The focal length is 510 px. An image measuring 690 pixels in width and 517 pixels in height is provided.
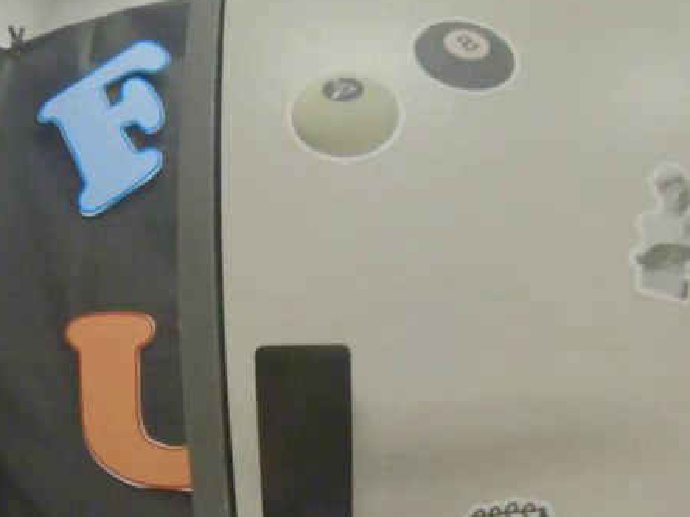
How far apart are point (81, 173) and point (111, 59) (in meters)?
0.30

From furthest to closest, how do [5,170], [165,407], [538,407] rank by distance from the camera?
[5,170] > [165,407] > [538,407]

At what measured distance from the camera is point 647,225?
18.6 centimetres

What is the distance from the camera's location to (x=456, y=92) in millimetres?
205

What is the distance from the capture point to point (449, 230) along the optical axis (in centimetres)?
19.3

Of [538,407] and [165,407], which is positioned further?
[165,407]

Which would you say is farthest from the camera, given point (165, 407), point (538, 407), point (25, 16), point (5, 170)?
point (25, 16)

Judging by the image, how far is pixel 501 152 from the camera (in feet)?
0.65

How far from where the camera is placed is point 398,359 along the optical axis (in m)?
0.19

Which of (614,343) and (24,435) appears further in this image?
(24,435)

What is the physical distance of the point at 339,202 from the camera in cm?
20.0

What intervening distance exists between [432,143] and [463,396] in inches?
4.50

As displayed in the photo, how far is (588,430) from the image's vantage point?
6.83 inches

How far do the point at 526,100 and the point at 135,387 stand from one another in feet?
2.40

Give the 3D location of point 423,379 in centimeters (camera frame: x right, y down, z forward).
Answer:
(3.0, 5.1, 18.4)

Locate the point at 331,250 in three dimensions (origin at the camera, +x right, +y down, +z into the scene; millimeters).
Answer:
(-5, -4, 197)

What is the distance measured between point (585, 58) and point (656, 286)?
0.12m

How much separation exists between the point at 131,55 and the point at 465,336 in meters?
1.00

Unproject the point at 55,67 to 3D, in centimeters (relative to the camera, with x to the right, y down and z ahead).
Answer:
(-61.3, -53.1, 93.5)

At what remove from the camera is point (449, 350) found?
7.27 inches

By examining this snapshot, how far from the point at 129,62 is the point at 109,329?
615 mm

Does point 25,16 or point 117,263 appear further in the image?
point 25,16

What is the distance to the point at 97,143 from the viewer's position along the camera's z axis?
86.9 cm
